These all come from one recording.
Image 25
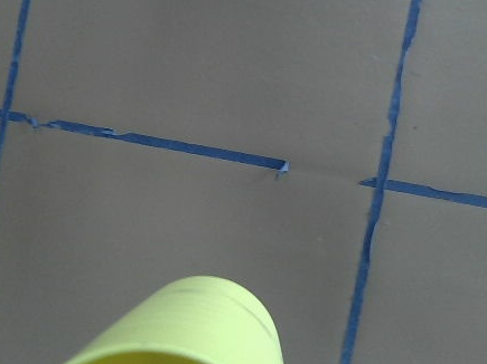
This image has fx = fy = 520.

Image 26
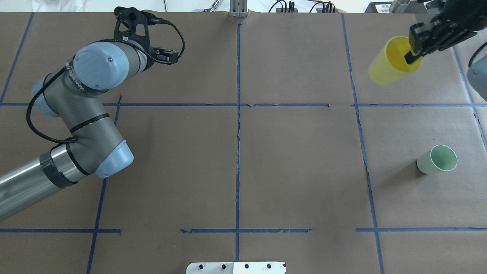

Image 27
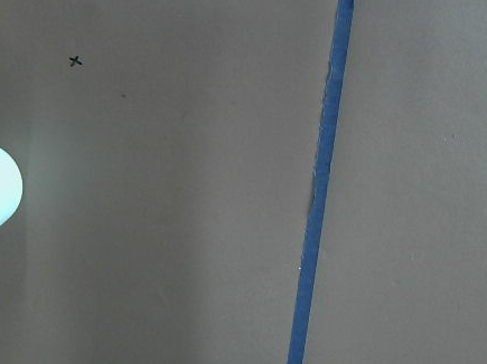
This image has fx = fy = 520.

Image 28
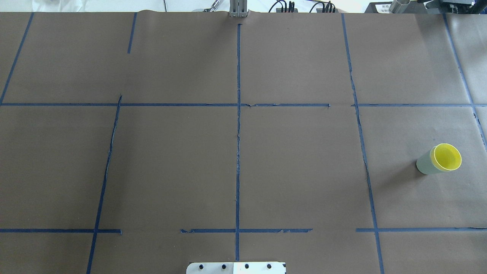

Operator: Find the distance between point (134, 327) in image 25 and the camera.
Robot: 132 mm
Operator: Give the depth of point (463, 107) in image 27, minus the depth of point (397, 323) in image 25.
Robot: -169 mm
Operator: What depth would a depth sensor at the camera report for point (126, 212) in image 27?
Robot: 339 mm
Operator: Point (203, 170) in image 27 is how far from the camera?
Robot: 333 mm
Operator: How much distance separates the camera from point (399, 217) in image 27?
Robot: 335 mm
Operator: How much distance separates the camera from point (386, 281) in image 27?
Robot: 342 mm
